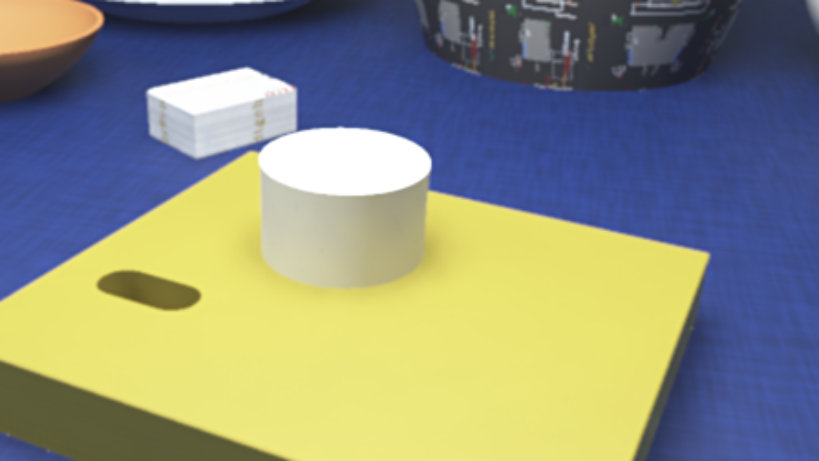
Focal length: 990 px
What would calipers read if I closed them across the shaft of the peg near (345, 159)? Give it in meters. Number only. 0.05
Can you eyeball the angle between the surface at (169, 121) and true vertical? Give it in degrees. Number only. 0
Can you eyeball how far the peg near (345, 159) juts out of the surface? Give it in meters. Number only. 0.03
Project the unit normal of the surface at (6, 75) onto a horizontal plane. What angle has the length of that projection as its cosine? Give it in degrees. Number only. 42
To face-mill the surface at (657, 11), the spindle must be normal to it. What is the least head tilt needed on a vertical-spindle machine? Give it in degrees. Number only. 75
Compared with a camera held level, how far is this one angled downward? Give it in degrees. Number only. 26
